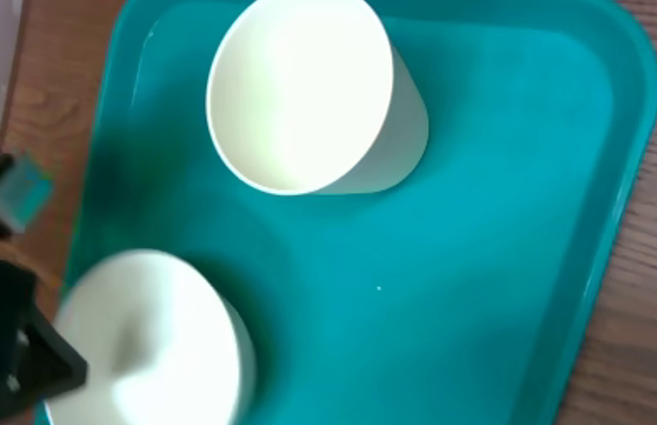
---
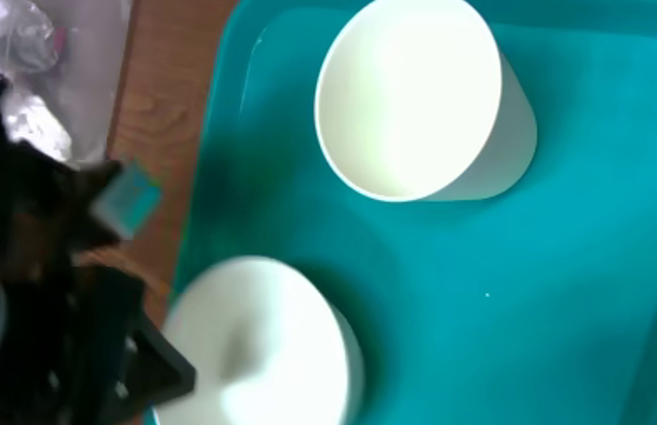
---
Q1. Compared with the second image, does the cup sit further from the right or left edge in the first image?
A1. right

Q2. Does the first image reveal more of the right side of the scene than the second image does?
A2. yes

